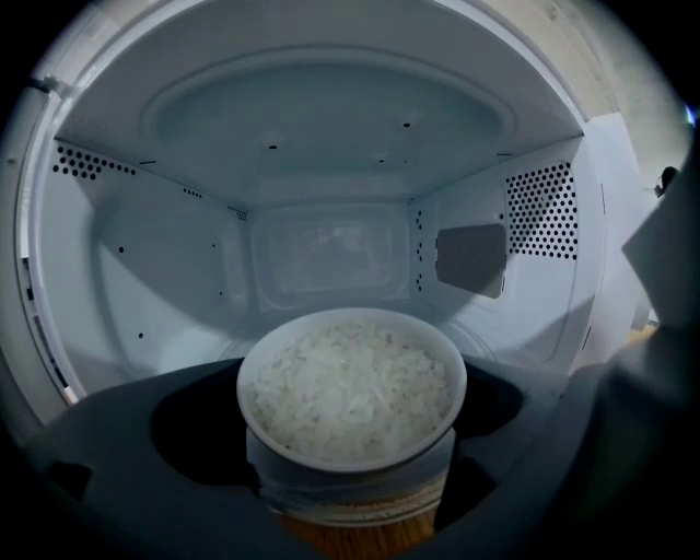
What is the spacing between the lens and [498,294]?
0.126 meters

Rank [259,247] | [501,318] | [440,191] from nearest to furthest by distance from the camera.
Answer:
[501,318], [440,191], [259,247]

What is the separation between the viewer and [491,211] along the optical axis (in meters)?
0.121

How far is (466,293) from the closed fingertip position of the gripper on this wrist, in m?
0.145

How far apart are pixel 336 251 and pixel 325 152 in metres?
0.162

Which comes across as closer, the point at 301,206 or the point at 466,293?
the point at 466,293

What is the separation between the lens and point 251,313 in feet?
0.764

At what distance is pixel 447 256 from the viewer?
19.8 cm

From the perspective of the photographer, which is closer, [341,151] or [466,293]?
[341,151]

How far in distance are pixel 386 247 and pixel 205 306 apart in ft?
0.919

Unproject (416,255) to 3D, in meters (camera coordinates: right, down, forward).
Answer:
(0.113, -0.043, 0.275)

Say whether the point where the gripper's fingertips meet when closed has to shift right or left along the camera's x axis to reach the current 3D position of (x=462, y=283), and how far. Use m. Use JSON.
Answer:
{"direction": "right", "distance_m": 0.125}

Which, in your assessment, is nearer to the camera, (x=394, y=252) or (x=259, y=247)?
(x=259, y=247)

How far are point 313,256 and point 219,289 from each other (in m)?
0.148

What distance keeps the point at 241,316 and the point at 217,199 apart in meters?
0.165

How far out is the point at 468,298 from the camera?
166 millimetres

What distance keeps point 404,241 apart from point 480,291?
0.167 m

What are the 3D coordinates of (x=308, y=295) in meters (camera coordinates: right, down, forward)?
(-0.072, 0.027, 0.276)

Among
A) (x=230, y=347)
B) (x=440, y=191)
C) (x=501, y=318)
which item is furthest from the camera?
(x=440, y=191)

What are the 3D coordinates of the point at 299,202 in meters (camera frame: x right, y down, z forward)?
(-0.080, -0.120, 0.236)

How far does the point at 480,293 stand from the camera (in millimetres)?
148

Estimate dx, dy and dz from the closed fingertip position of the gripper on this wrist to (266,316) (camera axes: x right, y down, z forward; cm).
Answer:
(-14.6, 0.6, 14.0)

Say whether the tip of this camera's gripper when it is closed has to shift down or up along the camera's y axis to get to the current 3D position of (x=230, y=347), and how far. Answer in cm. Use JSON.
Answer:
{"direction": "down", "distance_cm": 2.6}

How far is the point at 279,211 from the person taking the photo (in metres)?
0.244

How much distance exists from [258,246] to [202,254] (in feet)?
0.320

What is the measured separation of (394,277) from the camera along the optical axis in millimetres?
299

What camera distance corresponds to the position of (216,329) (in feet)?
0.522
